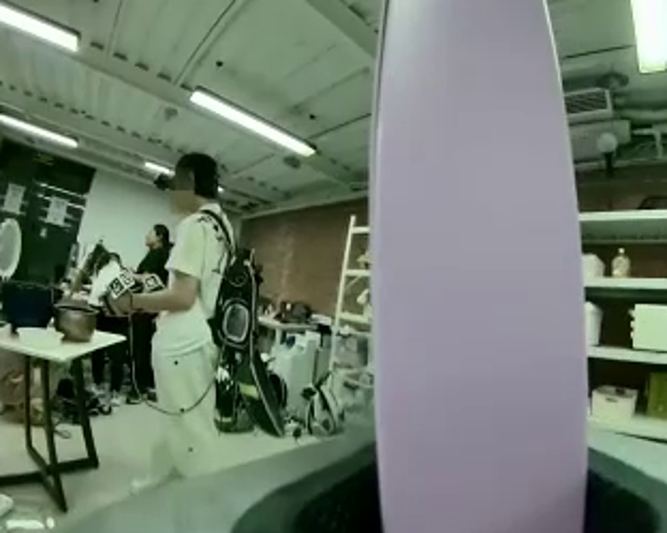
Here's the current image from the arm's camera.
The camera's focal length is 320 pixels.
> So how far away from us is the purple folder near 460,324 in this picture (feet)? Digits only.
0.2
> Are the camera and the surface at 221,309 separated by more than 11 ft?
Nope.
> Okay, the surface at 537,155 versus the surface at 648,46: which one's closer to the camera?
surface at 537,155
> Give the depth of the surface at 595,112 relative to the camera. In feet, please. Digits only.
5.3
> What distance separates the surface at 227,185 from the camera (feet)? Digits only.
19.3
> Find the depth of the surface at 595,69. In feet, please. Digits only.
5.0
